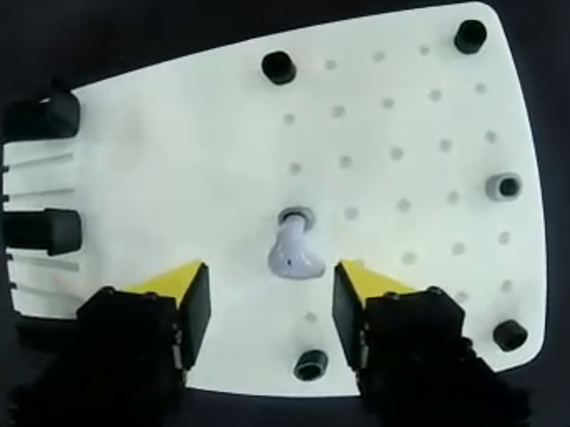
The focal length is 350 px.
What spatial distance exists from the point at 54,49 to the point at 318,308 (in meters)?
0.224

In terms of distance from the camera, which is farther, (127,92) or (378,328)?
(127,92)

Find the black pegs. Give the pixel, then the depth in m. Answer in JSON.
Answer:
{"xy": [313, 364], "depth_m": 0.128}

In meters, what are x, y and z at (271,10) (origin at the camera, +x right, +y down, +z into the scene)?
(-0.006, -0.093, 0.144)

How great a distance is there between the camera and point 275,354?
0.469 ft

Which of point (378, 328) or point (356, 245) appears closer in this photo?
point (378, 328)

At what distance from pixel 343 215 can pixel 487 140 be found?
0.065 meters

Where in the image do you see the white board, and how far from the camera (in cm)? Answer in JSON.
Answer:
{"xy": [417, 137], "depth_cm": 12.7}

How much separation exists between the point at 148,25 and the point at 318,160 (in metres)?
0.120

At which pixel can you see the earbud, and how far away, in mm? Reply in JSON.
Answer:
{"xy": [294, 246], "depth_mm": 108}

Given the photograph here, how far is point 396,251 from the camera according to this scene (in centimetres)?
13.0

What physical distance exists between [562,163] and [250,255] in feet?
0.462

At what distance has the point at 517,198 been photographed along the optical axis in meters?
0.118

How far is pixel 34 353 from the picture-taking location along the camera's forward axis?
0.187 m

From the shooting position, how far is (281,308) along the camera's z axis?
0.141 m

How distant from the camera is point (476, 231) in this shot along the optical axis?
4.84 inches

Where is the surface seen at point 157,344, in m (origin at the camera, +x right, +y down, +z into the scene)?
(-0.028, 0.031, 0.072)

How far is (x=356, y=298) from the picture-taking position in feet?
0.309

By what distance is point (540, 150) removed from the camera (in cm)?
11.9
